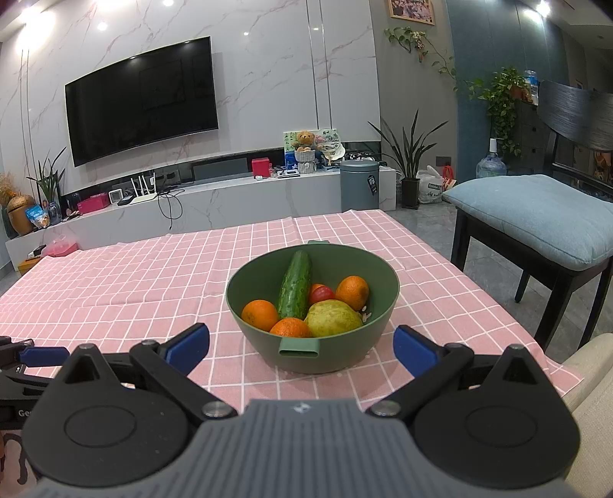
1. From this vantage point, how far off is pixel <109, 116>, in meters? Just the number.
1.520
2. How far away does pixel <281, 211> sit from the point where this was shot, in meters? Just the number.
1.910
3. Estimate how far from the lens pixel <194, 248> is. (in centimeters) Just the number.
63.9
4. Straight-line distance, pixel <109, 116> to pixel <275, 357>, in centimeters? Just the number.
218.1
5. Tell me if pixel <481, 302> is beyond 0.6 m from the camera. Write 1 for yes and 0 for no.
0
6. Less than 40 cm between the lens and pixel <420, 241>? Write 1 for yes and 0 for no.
0
